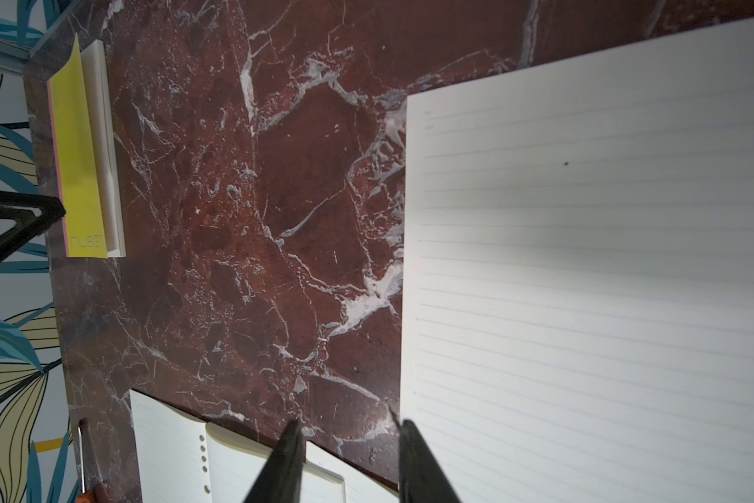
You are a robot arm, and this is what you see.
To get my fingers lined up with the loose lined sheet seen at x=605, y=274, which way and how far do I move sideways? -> right 10.4 centimetres
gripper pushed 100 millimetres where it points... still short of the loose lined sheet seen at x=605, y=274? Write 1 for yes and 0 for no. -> 0
